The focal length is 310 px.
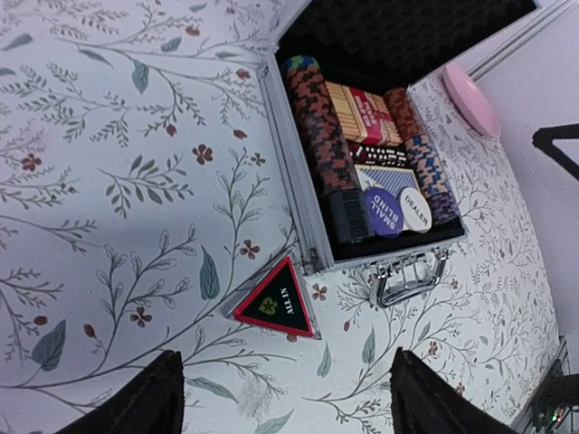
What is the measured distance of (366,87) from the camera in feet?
1.043

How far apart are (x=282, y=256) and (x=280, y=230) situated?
20 millimetres

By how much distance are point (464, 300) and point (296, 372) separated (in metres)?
0.237

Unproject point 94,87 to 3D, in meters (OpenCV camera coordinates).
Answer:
(-0.150, -0.098, 0.195)

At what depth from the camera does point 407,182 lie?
0.949 feet

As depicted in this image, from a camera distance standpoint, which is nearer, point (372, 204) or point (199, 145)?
point (199, 145)

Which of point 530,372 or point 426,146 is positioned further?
point 530,372

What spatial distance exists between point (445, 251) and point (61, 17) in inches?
17.46

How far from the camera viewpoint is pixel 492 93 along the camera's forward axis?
0.671 metres

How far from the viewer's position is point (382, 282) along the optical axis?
228 millimetres

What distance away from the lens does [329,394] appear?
0.648ft

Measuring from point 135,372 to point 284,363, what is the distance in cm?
9.7

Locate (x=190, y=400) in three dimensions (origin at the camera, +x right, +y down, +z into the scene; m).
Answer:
(-0.057, 0.112, 0.155)

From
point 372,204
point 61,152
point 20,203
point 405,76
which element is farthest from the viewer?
point 405,76

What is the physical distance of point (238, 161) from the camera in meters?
0.235

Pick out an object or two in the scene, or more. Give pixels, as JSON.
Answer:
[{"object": "pink plate", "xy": [470, 99]}]

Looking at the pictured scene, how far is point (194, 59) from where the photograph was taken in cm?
25.3

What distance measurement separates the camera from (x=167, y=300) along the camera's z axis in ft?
0.568
